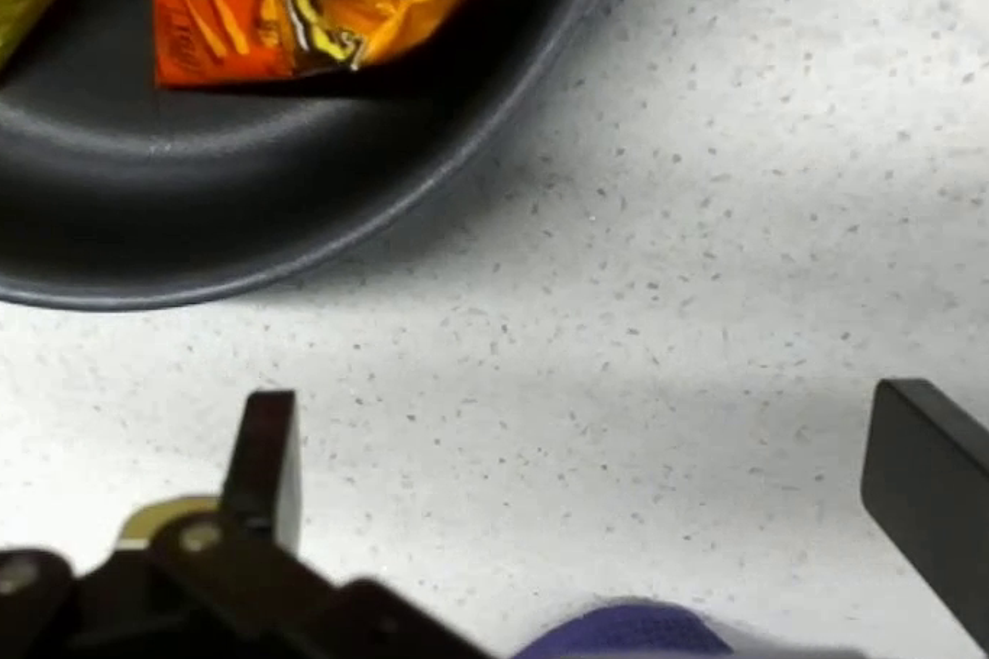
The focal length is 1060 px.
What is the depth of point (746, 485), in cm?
32.5
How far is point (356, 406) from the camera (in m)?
0.338
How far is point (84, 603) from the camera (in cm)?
11.2
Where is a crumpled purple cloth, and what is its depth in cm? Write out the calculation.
Pixel: (624, 627)
Endpoints: (530, 641), (710, 624)
Size in pixels = sqrt((710 - 530)^2 + (641 - 624)^2) = 181 px
True size: about 5.9 cm
Distance from the camera = focal length * true size / size in pixels = 1060 * 5.9 / 181 = 34.6 cm
